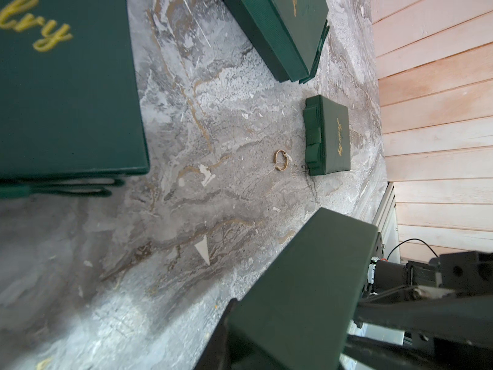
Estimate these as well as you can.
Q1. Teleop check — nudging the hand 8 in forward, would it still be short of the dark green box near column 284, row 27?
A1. No.

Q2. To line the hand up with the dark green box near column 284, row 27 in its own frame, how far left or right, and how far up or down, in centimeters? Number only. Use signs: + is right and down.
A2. [1.1, -11.9]

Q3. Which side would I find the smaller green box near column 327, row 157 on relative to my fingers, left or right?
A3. right

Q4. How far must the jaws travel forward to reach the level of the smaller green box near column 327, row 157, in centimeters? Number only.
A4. 16.5

